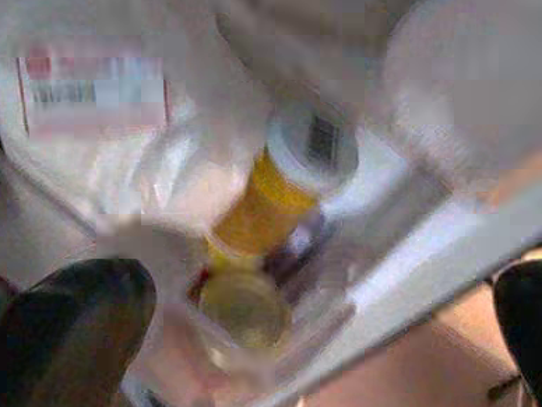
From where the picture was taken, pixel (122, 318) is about 8.6 centimeters away.
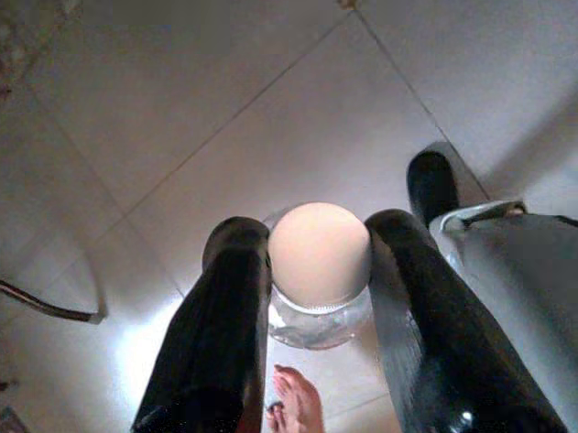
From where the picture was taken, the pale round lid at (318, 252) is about 8.7 centimeters away.
